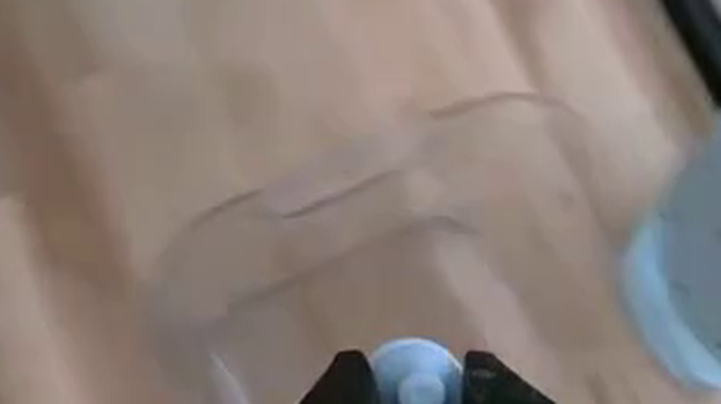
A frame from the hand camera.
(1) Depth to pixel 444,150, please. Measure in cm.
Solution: The depth is 38.6 centimetres.
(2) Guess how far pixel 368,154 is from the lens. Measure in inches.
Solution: It's 15.0 inches away.
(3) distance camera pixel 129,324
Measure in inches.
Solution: The camera is 13.2 inches from pixel 129,324.
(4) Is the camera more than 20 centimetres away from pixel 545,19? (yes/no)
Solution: Yes
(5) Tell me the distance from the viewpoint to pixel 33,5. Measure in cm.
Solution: That's 38.1 centimetres.
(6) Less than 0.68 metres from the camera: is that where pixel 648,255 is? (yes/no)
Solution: Yes
